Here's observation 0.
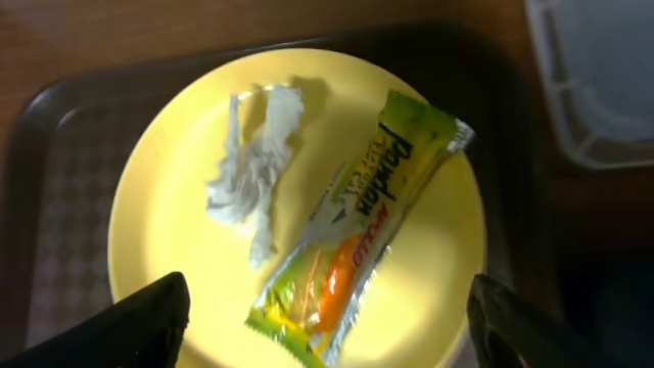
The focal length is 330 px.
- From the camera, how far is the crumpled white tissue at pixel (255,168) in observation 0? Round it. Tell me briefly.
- Maybe 6 in.
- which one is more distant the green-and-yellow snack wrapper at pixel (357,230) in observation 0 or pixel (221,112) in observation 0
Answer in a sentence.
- That would be pixel (221,112) in observation 0.
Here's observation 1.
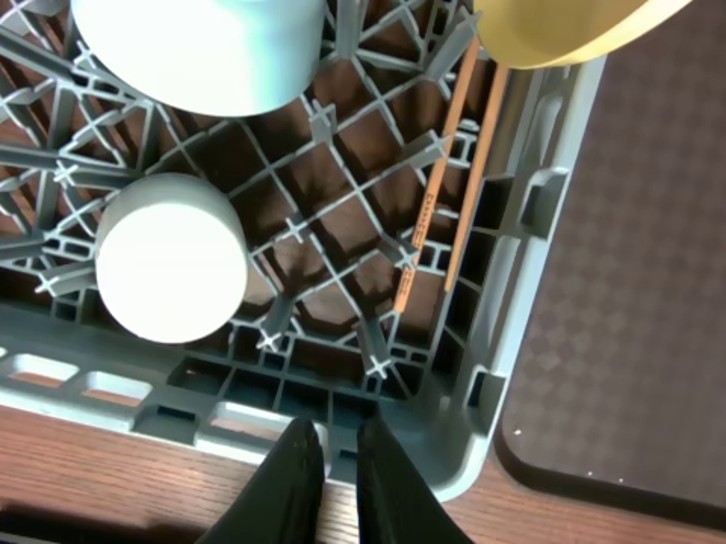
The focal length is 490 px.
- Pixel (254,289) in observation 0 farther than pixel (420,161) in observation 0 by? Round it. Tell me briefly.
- 1 in, approximately.
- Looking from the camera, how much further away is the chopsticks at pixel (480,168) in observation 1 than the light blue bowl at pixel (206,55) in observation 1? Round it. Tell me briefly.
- 4 in farther.
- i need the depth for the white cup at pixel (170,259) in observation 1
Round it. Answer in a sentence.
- I'd estimate 7 in.
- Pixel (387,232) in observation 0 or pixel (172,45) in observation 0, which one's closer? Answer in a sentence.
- Pretty sure it's pixel (387,232) in observation 0.
